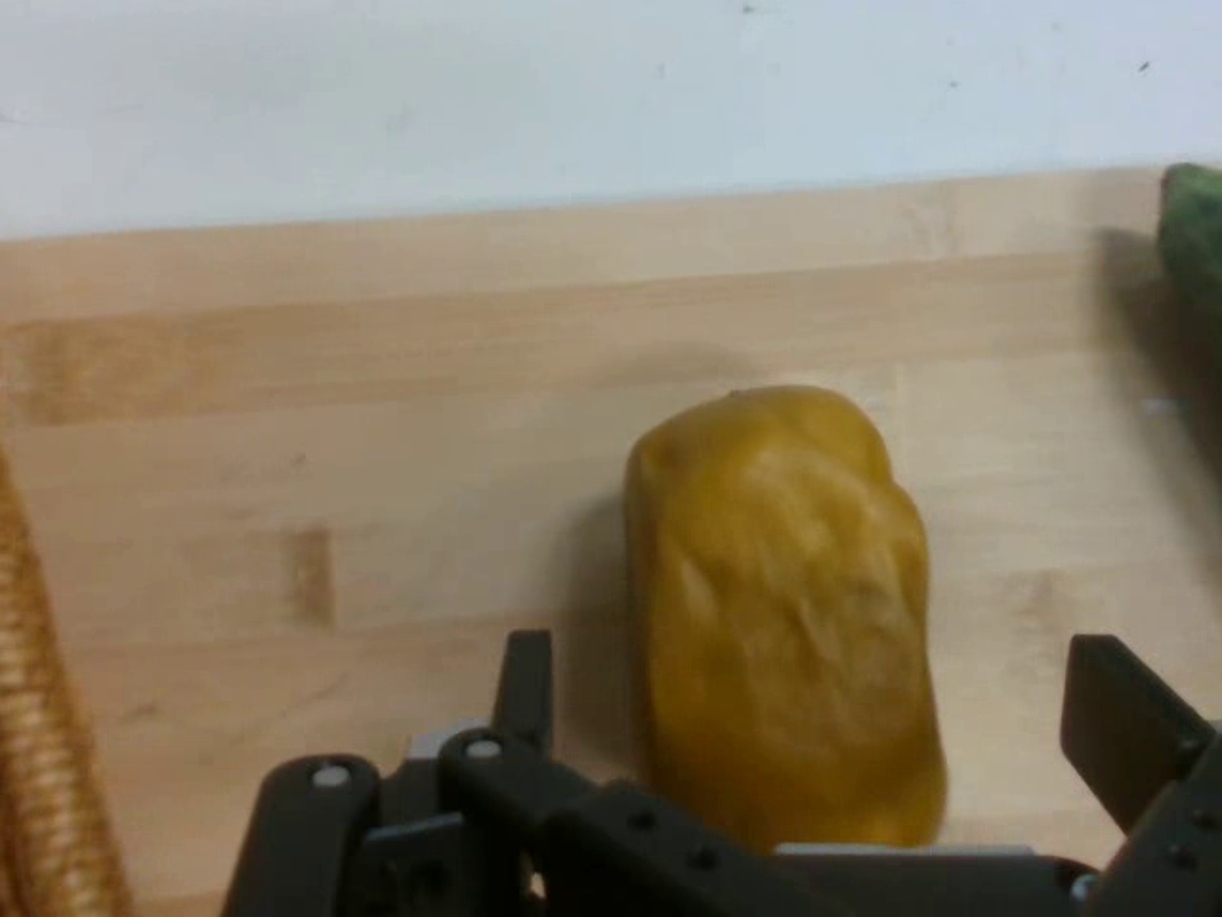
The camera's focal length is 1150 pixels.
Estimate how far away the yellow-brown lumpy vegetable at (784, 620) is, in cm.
20.8
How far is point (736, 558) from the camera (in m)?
0.208
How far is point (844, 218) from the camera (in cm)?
28.8
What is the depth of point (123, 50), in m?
0.292
